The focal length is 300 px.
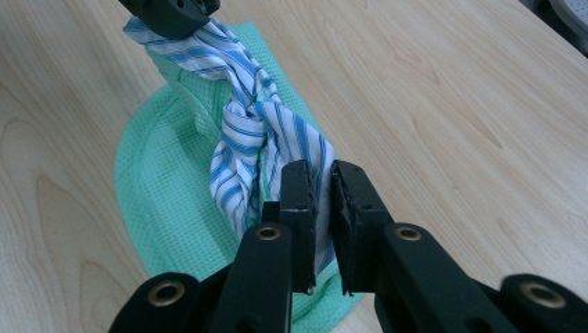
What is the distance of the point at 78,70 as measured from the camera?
198 mm

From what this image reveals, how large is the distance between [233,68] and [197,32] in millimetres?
31

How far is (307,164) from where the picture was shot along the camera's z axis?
0.091 meters

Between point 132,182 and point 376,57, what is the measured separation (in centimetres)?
20.8

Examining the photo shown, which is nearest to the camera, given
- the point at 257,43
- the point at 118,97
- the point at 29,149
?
the point at 29,149

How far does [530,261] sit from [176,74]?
0.793 feet

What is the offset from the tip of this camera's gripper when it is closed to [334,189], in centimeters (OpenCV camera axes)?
(0.3, 0.0, -2.6)

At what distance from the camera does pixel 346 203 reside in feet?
0.258

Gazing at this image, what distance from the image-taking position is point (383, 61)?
25.3 cm

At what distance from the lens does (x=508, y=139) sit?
24.1cm

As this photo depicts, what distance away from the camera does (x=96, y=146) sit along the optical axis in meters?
0.178

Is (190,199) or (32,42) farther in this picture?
(32,42)

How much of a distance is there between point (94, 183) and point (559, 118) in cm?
36.2

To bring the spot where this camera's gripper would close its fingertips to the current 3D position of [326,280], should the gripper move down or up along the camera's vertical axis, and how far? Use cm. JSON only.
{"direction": "down", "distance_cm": 5.6}

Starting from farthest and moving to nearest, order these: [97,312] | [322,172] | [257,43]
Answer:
[257,43] > [97,312] > [322,172]

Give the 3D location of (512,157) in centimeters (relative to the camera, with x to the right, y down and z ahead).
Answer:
(17.1, -0.7, 23.3)

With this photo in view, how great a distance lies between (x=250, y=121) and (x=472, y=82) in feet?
0.798

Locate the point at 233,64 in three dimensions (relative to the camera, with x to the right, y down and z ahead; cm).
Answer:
(-2.1, -3.6, 10.7)

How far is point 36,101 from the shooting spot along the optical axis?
18.4 centimetres

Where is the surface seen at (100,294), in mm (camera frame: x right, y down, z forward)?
(-94, 63, 146)

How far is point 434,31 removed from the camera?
0.284 m

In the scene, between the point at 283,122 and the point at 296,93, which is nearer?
the point at 283,122

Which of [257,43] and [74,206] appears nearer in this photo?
[74,206]

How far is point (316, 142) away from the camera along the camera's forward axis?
88 mm

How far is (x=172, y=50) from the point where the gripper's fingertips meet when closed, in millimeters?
83

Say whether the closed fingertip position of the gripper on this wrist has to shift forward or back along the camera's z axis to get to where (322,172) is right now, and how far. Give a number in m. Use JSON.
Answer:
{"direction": "back", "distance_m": 0.023}

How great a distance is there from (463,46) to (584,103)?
0.399 ft
